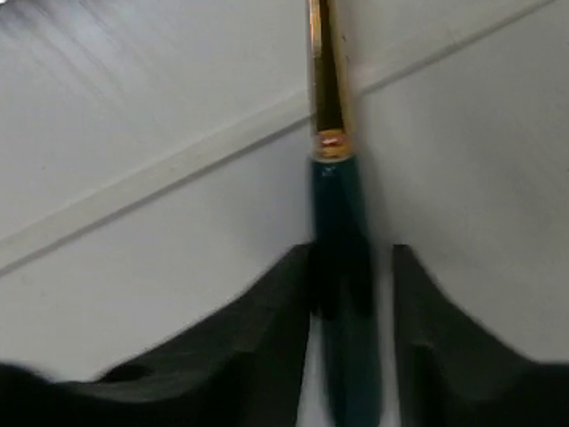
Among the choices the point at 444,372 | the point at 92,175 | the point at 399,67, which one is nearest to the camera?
the point at 444,372

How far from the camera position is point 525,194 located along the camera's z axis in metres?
0.137

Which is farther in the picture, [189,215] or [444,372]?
[189,215]

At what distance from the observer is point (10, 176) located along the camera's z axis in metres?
0.152

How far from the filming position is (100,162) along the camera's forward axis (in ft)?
0.483

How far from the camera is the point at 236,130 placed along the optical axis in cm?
13.9

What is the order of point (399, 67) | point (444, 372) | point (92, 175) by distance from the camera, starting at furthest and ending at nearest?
point (92, 175)
point (399, 67)
point (444, 372)

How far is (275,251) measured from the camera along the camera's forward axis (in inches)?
6.00

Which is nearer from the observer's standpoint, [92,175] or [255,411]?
[255,411]

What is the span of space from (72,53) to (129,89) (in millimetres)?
13

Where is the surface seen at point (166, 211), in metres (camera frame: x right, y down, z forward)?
(-0.027, -0.001, 0.151)

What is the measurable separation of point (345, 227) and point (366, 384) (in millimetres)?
43

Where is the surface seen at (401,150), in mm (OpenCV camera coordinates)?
(26, -14, 136)

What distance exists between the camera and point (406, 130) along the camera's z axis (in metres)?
0.134

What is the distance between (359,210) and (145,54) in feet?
0.184

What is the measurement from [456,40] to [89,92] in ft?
0.259

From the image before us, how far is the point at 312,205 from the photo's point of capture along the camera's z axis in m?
0.139

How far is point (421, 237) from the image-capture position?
146mm

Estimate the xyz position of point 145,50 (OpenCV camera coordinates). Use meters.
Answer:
(-0.029, -0.034, 0.133)

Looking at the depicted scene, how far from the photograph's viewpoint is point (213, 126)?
0.139m

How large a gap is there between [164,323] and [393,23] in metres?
0.095
